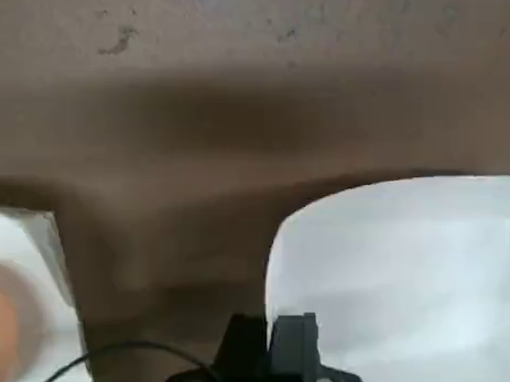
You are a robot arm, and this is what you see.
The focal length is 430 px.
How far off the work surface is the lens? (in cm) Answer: It's 16.8 cm up.
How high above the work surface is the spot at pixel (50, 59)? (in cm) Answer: It's 0.0 cm up.
